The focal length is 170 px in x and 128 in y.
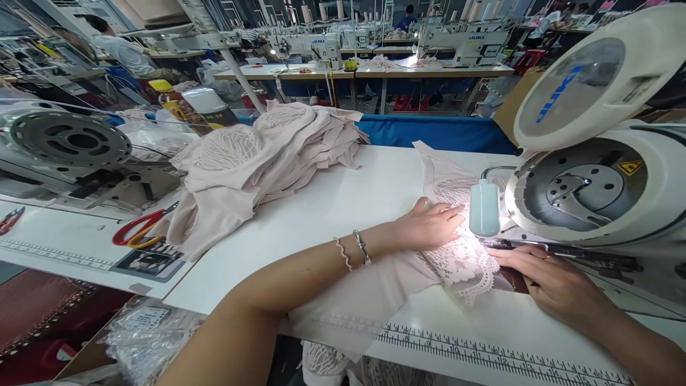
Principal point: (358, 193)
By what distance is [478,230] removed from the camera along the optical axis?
18.5cm

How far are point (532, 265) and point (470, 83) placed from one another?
197.0cm

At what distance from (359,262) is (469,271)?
153 mm

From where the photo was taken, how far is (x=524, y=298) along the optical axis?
234 mm

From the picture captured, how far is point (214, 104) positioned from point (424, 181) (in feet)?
1.67

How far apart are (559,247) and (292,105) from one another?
0.52m

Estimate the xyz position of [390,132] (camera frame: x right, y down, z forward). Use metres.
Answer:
(0.132, -0.337, 0.708)

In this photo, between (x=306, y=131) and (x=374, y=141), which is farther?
(x=374, y=141)

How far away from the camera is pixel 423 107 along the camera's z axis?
2047 millimetres

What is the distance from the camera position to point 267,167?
286 millimetres

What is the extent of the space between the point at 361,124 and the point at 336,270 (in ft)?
2.32

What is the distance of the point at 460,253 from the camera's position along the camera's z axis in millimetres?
272

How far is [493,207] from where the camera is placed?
18.2cm

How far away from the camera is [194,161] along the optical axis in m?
0.29

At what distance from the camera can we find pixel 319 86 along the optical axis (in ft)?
4.71

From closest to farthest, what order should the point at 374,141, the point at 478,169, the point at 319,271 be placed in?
the point at 319,271, the point at 478,169, the point at 374,141

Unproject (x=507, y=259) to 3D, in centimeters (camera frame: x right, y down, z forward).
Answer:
(20.6, 12.3, 23.4)

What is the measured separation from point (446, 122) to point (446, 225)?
1.909 ft

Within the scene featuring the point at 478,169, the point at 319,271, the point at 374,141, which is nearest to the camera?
the point at 319,271

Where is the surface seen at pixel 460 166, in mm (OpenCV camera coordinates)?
(257, -89, 426)

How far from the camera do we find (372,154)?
1.570 ft

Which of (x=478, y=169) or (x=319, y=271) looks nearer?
(x=319, y=271)
